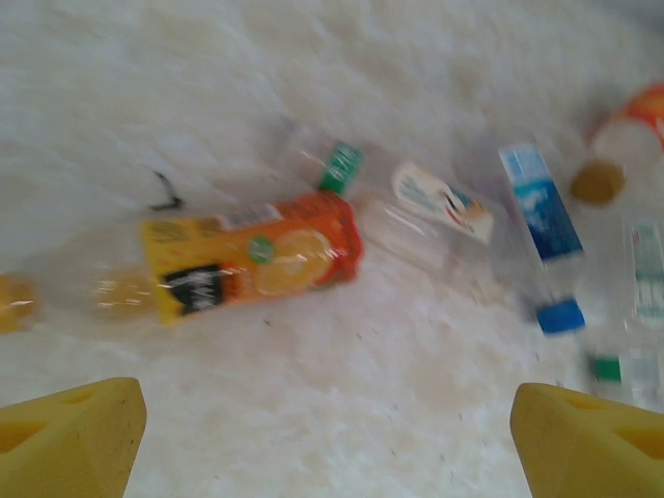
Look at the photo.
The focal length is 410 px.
Making a two-panel strip of the white-green label seen at (x=646, y=243) and the green-and-white label seen at (x=344, y=163) arranged as they are in the photo, which panel goes on the right, the white-green label seen at (x=646, y=243) or the green-and-white label seen at (x=344, y=163)?
the white-green label

From the camera's view, which side of the gripper is the blue-capped bottle seen at (x=541, y=259) on, left or right?
right

If you spun the picture half a turn, which of the green-and-white label seen at (x=344, y=163) or the blue-capped bottle seen at (x=541, y=259) would sit higher in the frame?
the blue-capped bottle

To set a block down between the blue-capped bottle seen at (x=541, y=259) and the white-green label seen at (x=646, y=243) in the image, which side of the blue-capped bottle seen at (x=541, y=259) should it go on, right or left?
right

